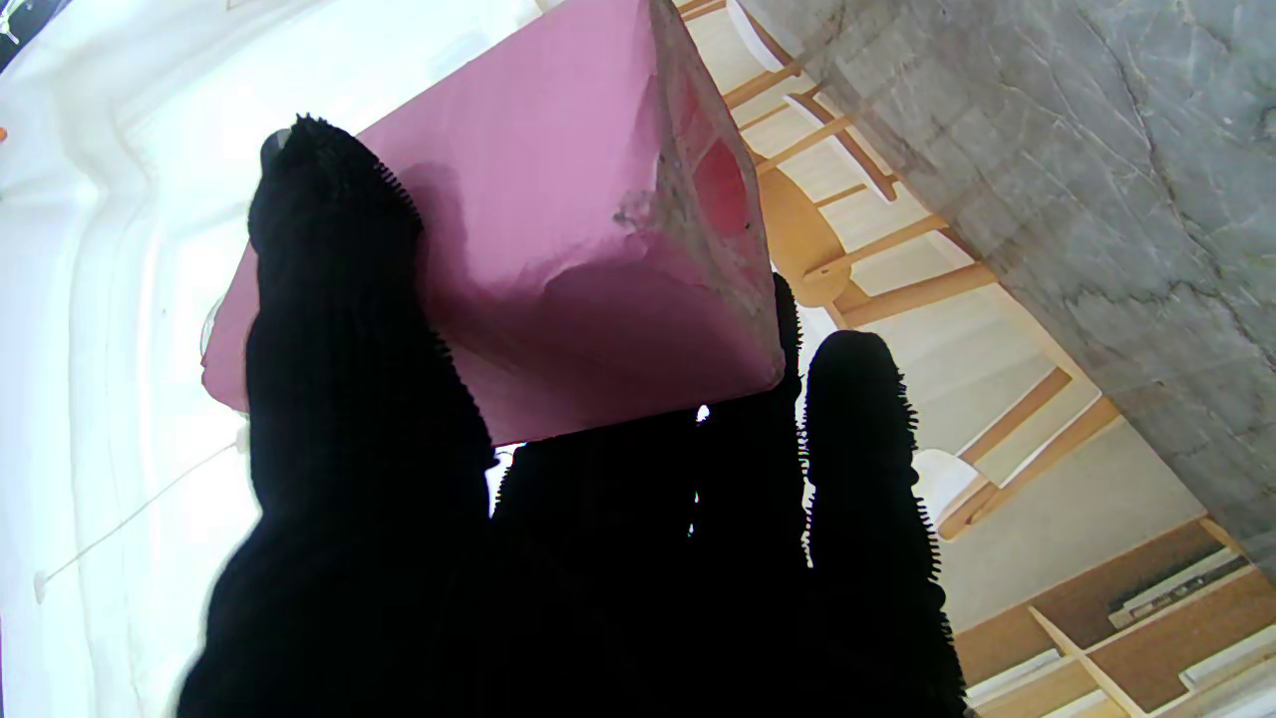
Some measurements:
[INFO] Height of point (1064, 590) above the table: 9.3 centimeters
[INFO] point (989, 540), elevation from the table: 11.1 centimeters
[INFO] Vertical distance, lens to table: 14.4 centimeters
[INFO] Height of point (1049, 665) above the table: 12.3 centimeters
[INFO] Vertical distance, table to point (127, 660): 75.5 centimeters
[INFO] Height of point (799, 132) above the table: 3.9 centimeters
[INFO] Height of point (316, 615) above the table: 19.5 centimeters
